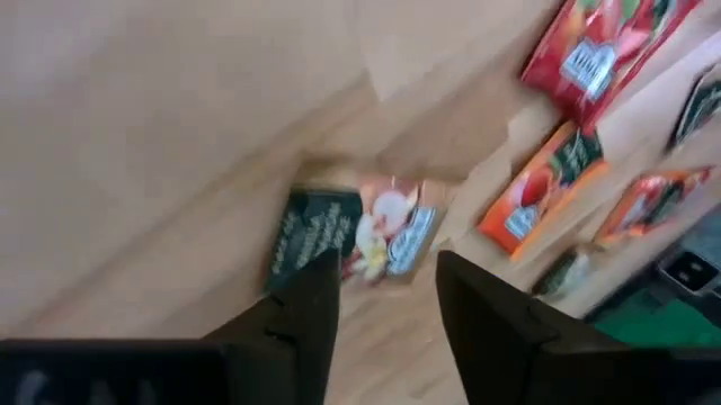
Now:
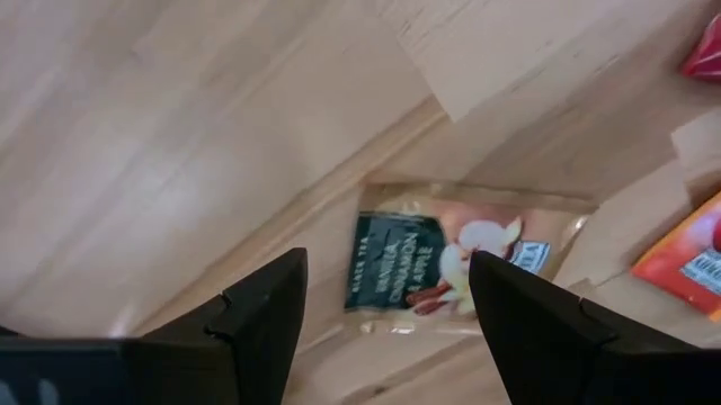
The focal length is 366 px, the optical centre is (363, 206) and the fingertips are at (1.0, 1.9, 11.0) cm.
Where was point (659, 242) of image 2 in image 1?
[494, 204]
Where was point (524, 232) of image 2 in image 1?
[419, 200]
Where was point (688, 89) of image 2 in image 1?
[520, 90]
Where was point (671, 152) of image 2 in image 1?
[506, 135]
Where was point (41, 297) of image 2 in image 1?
out of view
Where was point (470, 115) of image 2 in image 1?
[393, 97]
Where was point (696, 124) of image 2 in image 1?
[520, 116]
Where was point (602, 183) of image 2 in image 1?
[469, 158]
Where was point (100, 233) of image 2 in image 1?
out of view
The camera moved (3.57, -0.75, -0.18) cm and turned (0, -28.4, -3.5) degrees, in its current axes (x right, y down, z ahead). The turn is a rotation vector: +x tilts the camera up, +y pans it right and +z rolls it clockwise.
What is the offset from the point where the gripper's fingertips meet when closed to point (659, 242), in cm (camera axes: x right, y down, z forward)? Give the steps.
Same point in image 1: (494, 204)
Lens distortion: small
Corrected for the turn = (494, 204) rotated by (0, 28.4, 3.5) degrees = (770, 222)
Parallax in x = 770 - 659 = 111 px
Pixels from centre = 770 - 363 = 407 px
Depth = (focal length · move right - pixels from centre · move ahead) / parallax = (366 · 3.57 - 407 · (-0.18)) / 111 = (1306.62 - (-73.26)) / 111 = 1379.88 / 111 = 12.4 cm
Right of the camera ≈ 10.2 cm
Down from the camera ≈ 1.2 cm
From the fingertips = (right, down, depth) - fingertips = (10.2, 1.2, 12.4) - (1.0, 1.9, 11.0) = (9.2, -0.7, 1.4) cm
Between the fingers? no
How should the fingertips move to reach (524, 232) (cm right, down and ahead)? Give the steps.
Same point in image 1: (419, 200)
Lens distortion: small
Corrected for the turn = (419, 200) rotated by (0, 28.4, 3.5) degrees = (640, 209)
Parallax in x = 640 - 524 = 116 px
Pixels from centre = 640 - 363 = 277 px
Depth = (focal length · move right - pixels from centre · move ahead) / parallax = (366 · 3.57 - 277 · (-0.18)) / 116 = (1306.62 - (-49.86)) / 116 = 1356.48 / 116 = 11.7 cm
Right of the camera = (x - centre x) · depth / focal length = (524 - 363) · 11.7 / 366 = 5.1 cm
Down from the camera = (y - centre y) · depth / focal length = (232 - 206) · 11.7 / 366 = 0.8 cm
From the fingertips = (right, down, depth) - fingertips = (5.1, 0.8, 11.7) - (1.0, 1.9, 11.0) = (4.1, -1.1, 0.7) cm
Between the fingers? maybe
